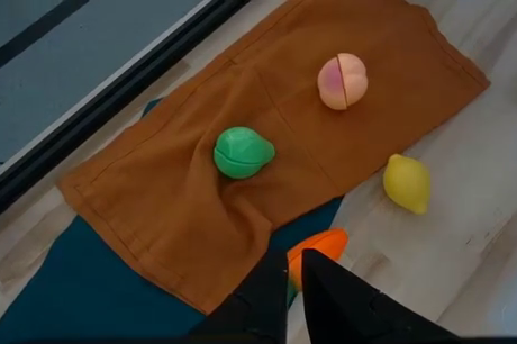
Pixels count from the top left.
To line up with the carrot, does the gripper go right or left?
right

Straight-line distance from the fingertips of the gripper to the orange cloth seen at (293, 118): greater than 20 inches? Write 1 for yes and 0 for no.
0

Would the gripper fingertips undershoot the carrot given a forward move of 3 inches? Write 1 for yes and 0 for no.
1

